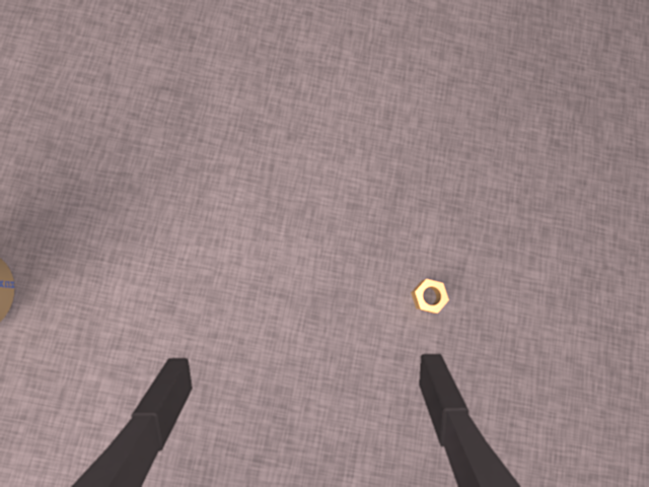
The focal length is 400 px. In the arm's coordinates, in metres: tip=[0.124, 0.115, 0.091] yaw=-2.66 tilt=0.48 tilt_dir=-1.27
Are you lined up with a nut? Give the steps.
Nut: pixel (438, 292)
Where the gripper would land: (297, 339)
Offset right in the picture ≈ 0.123 m
Offset up in the picture ≈ 0.036 m
Picture right, in the arm's axes = (cos(yaw), sin(yaw)) = (cos(-2.66), sin(-2.66)) = (-0.886, -0.463)
Picture up, in the arm's axes = (-sin(yaw), cos(yaw)) = (0.463, -0.886)
Move = offset right · picture right + offset up · picture up = 0.123 · (-0.886, -0.463) + 0.036 · (0.463, -0.886) = (-0.092, -0.089) m
Target = tip + move = (0.124, 0.115) + (-0.092, -0.089) = (0.032, 0.026) m
Distance to move = √((-0.092)² + (-0.089)²) = 0.128 m
Lined up (within 0.02 m)? 0.128 ≥ 0.02, so no
